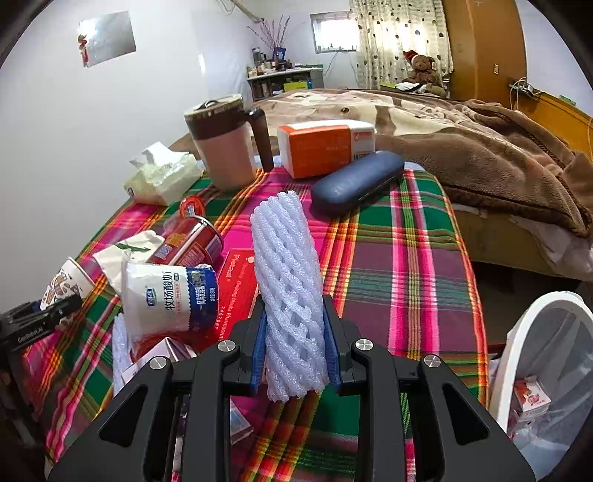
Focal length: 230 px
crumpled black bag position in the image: no crumpled black bag in this image
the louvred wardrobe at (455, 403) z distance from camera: not in the image
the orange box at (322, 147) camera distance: 28.3 cm
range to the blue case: 25.0 cm
